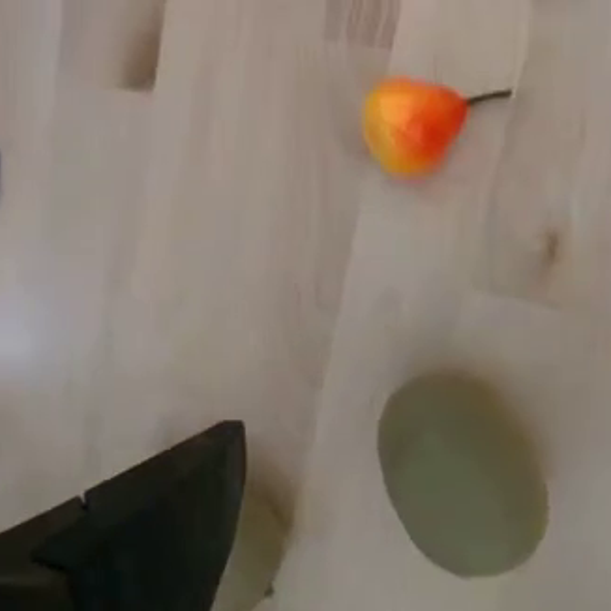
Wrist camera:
* **wrist-cam TCP alignment to the kiwi-like fruit @ (465, 475):** 1.7cm to the right, 5.7cm down
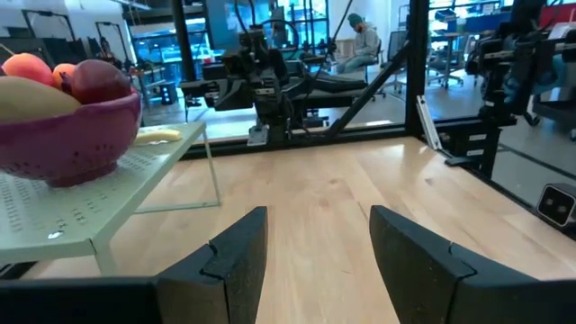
* **wrist-cam TCP alignment to the red ball @ (99, 80):** 17.9cm to the left, 3.8cm up
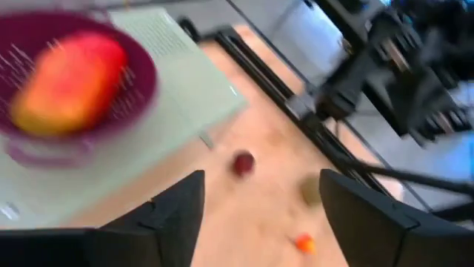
* **wrist-cam TCP alignment to the bowl @ (141, 77):** 11.2cm to the left, 2.8cm up
